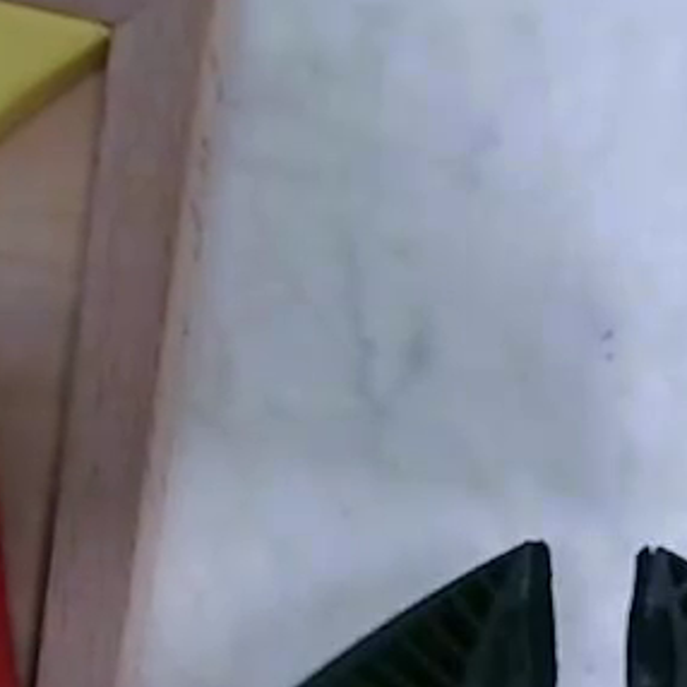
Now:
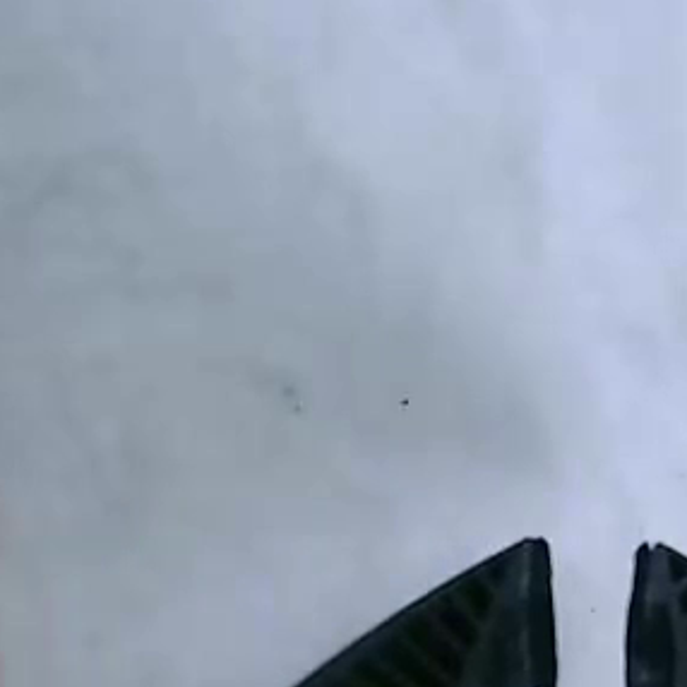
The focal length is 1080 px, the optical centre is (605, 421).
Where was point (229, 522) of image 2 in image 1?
[495, 459]
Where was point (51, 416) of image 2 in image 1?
[338, 291]
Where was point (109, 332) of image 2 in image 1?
[437, 217]
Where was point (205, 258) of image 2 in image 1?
[574, 166]
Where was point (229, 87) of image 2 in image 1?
out of view
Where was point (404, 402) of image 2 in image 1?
out of view
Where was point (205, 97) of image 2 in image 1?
out of view
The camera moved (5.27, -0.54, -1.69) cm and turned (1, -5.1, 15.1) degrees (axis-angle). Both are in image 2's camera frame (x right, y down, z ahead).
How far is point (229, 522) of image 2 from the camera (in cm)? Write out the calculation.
Match in image 1: (495, 459)
Lens distortion: small
With the camera's turn undone = (495, 459) rotated by (-1, 5.1, -15.1) degrees = (606, 492)
Parallax in x = 606 - 229 = 377 px
Pixels from centre = 606 - 605 = 1 px
Depth = (focal length · move right - pixels from centre · move ahead) / parallax = (1080 · 5.27 - 1 · (-1.69)) / 377 = (5691.6 - (-1.69)) / 377 = 5693.29 / 377 = 15.1 cm
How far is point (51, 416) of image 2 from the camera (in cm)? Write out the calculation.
Match in image 1: (338, 291)
Lens distortion: small
With the camera's turn undone = (338, 291) rotated by (-1, 5.1, -15.1) degrees = (416, 372)
Parallax in x = 416 - 51 = 365 px
Pixels from centre = 416 - 605 = -189 px
Depth = (focal length · move right - pixels from centre · move ahead) / parallax = (1080 · 5.27 - (-189) · (-1.69)) / 365 = (5691.6 - 319.41) / 365 = 5372.19 / 365 = 14.7 cm
